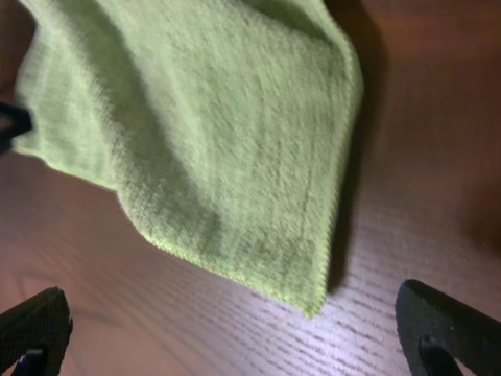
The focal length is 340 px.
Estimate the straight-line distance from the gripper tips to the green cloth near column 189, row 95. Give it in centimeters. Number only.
10.9
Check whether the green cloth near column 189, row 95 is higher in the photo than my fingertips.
yes
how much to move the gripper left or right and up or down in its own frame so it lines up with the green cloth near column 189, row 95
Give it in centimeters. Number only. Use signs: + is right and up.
-1.8, 4.2
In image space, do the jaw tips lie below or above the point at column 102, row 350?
above
